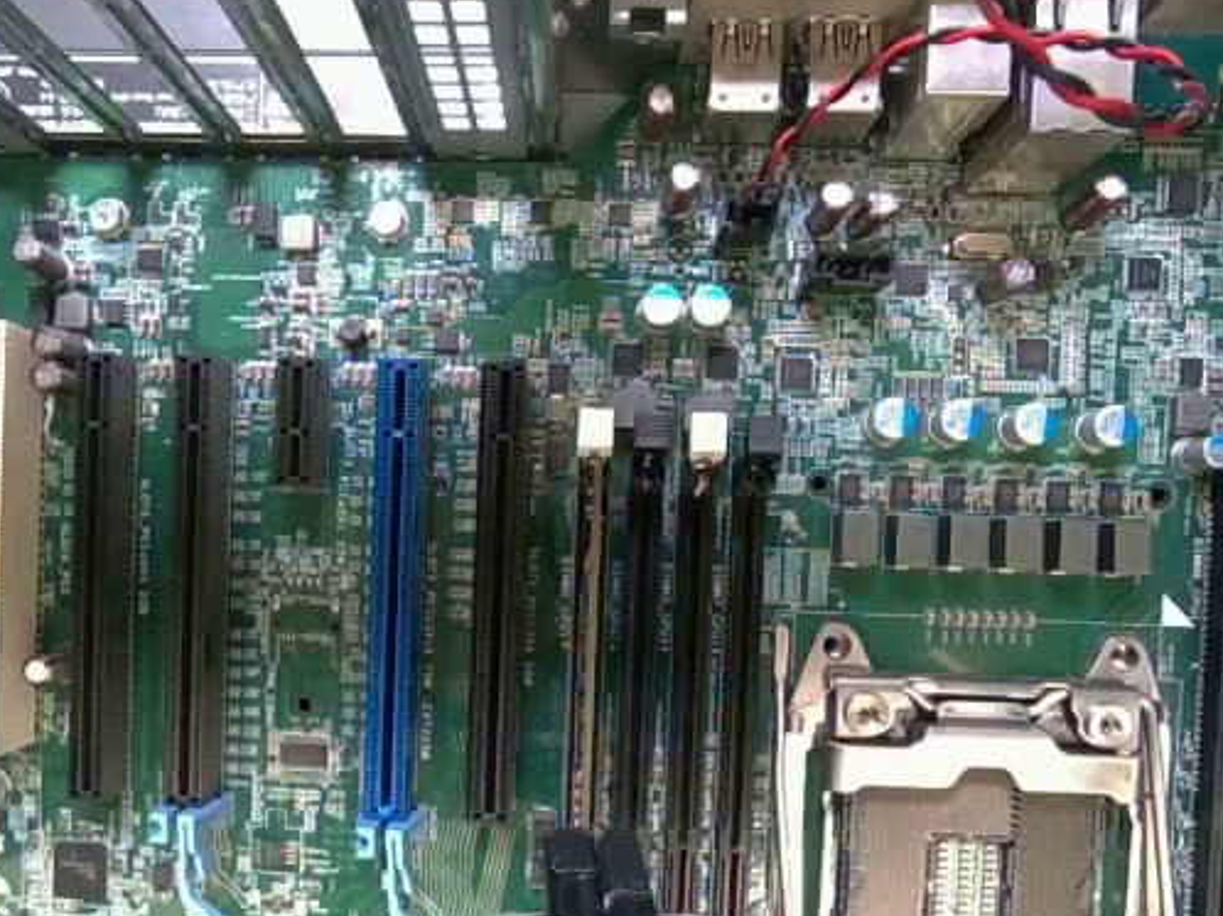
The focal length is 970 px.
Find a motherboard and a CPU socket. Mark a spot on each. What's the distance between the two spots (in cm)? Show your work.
Motherboard: at (342, 696), depth ~ 19.8 cm
CPU socket: at (968, 846), depth ~ 18.9 cm
Offset in the image plane ~ 12.8 cm
Depth offset = 19.8 - 18.9 = 0.9 cm
Distance = sqrt(offset in the image plane**2 + depth offset**2) = sqrt(12.8**2 + 0.9**2) = 12.8 cm
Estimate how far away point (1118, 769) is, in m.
0.182
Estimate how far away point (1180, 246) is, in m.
0.186
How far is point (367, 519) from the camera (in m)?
0.198
